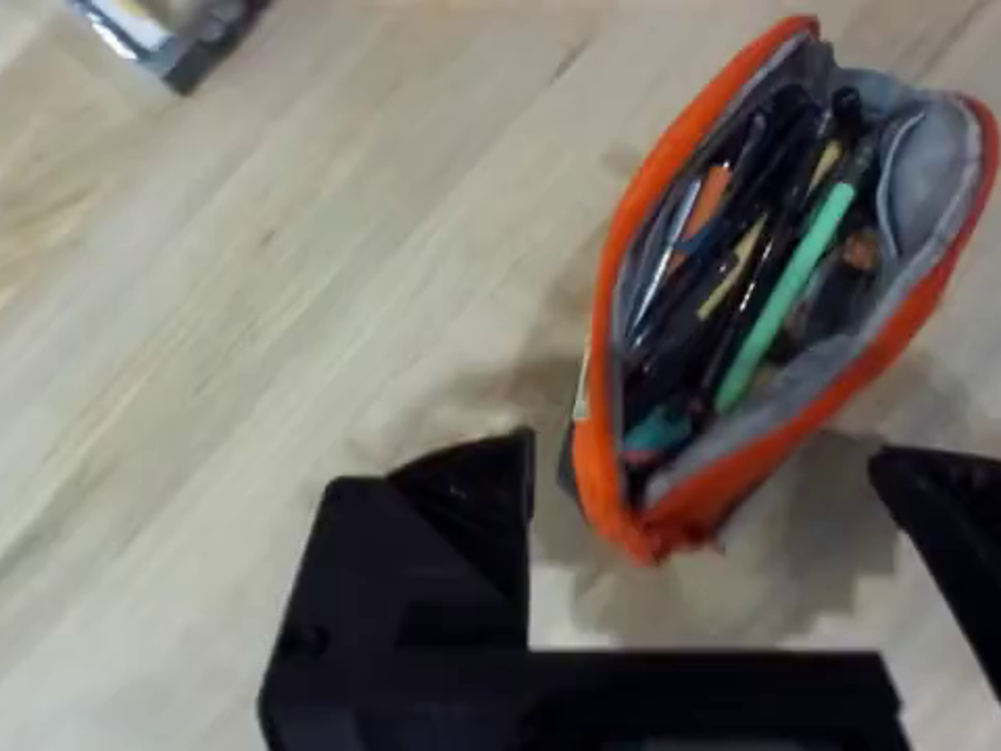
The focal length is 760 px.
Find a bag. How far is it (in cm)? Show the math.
Position in the image: (660, 514)
Edge pixels: (580, 501), (906, 86)
Apparent size = sqrt((906 - 580)**2 + (501 - 86)**2) = 528 px
True size ~ 21.4 cm
Depth = focal length * true size / apparent size = 760 * 21.4 / 528 = 30.8 cm
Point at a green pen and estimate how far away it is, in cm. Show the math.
Position in the image: (803, 261)
Edge pixels: (719, 412), (871, 141)
Apparent size = sqrt((871 - 719)**2 + (412 - 141)**2) = 311 px
True size ~ 12.9 cm
Depth = focal length * true size / apparent size = 760 * 12.9 / 311 = 31.5 cm
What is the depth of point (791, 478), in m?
0.350
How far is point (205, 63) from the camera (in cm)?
38.4
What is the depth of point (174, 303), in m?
0.381
